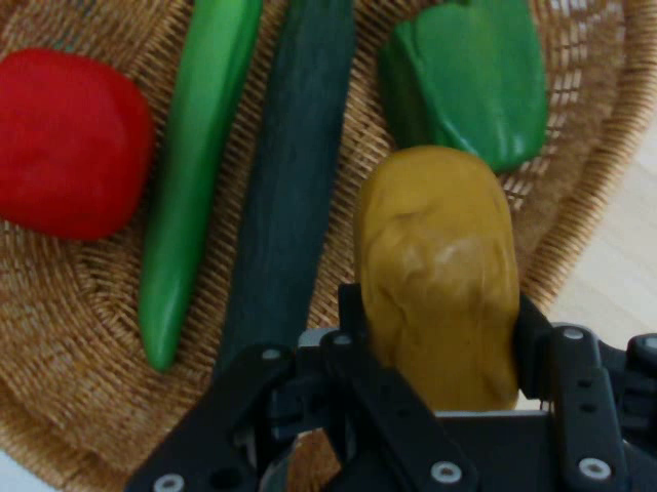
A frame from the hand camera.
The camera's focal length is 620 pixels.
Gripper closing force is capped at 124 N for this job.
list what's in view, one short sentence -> A woven basket, a red item, a long bright green item, a long dark green item, a green pepper-like item, a yellow-brown lumpy item and a black gripper.
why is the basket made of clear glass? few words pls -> It isn't, it's woven and tan.
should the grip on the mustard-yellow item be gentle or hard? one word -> Gentle
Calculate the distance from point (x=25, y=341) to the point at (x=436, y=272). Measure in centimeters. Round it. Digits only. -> 20
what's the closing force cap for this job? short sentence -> The closing force cap is 124 N.
